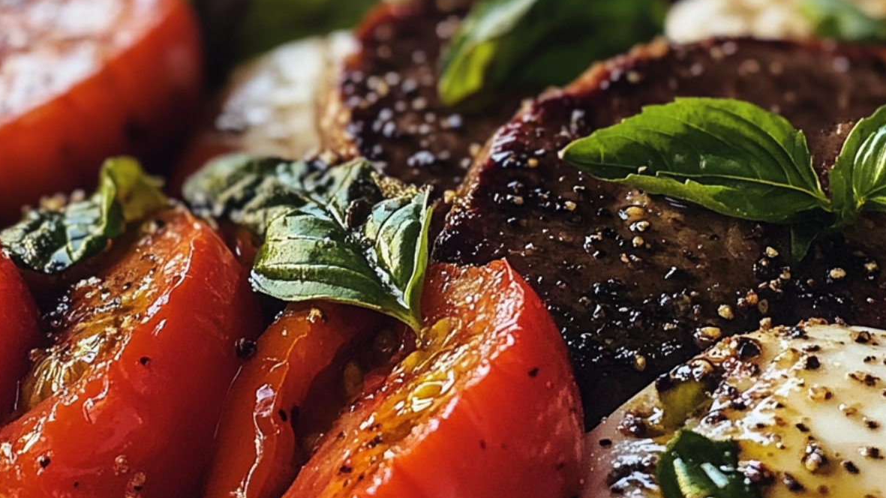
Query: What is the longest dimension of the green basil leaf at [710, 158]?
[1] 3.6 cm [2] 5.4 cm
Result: 1
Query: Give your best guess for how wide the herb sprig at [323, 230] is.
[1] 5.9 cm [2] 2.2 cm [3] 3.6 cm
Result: 2
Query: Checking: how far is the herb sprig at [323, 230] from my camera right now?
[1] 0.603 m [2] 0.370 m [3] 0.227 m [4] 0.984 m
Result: 3
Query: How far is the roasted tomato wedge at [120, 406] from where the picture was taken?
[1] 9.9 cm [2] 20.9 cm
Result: 2
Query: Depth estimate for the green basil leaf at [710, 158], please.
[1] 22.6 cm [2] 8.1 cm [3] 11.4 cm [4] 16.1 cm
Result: 1
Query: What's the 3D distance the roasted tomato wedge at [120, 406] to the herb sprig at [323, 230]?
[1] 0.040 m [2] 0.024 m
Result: 1
